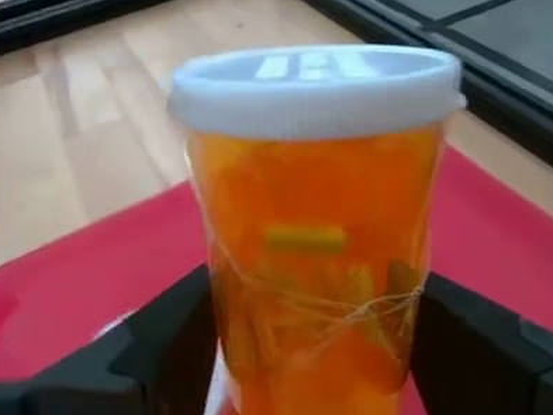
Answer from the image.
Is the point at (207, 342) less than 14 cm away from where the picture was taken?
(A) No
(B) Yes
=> B
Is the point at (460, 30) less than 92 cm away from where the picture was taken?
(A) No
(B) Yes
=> A
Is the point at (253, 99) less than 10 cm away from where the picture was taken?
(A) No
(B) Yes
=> B
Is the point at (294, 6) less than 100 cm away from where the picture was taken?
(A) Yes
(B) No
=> A
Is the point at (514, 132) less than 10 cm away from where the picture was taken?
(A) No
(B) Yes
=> A
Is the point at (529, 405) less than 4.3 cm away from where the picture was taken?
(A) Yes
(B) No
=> B
